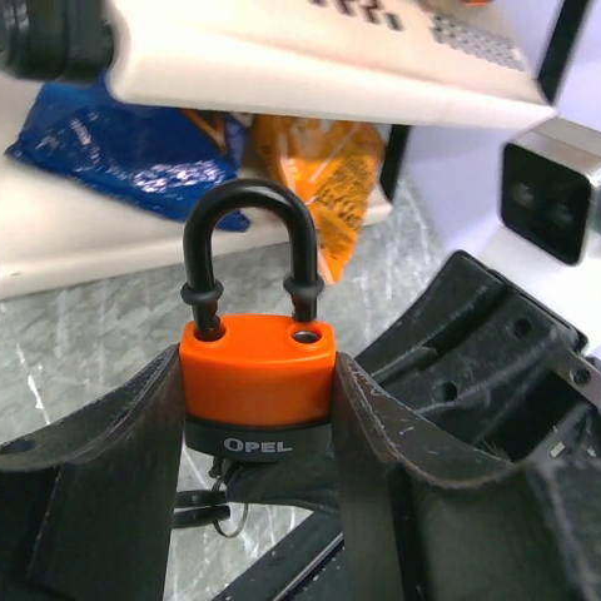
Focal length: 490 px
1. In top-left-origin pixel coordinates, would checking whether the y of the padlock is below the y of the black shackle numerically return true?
no
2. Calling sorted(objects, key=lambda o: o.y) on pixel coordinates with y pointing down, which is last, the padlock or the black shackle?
the padlock
